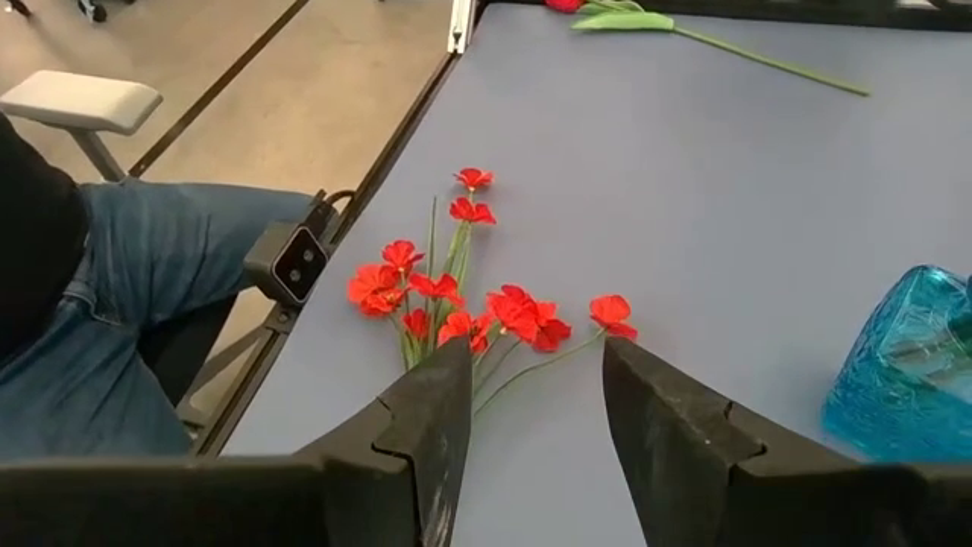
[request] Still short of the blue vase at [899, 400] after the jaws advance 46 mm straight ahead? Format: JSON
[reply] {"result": true}
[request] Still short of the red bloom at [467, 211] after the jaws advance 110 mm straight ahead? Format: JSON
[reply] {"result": true}
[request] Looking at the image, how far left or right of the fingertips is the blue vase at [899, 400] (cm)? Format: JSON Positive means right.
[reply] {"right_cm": 16.6}
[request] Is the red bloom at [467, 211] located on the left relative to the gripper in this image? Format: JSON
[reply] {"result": true}
